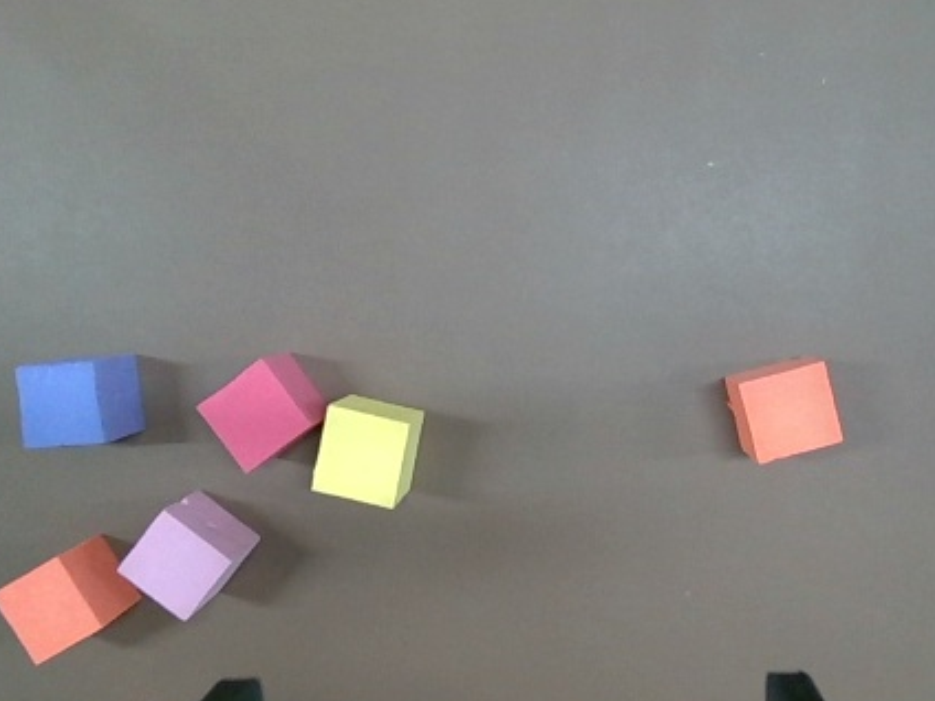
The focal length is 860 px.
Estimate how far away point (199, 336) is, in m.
0.653
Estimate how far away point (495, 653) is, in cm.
67.5
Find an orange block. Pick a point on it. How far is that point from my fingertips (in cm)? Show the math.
Where the fingertips would meet: at (517, 686), depth ~ 16.4 cm
Orange block: at (56, 605), depth ~ 61.4 cm
Ahead = object depth - fingertip depth = 61.4 - 16.4 = 45.0 cm
Right of the fingertips ~ -36.5 cm
Down from the fingertips ~ 10.7 cm
Total distance = sqrt(ahead**2 + right**2 + down**2) = sqrt(45.0**2 + (-36.5)**2 + 10.7**2) = 58.9 cm
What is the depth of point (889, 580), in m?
0.662
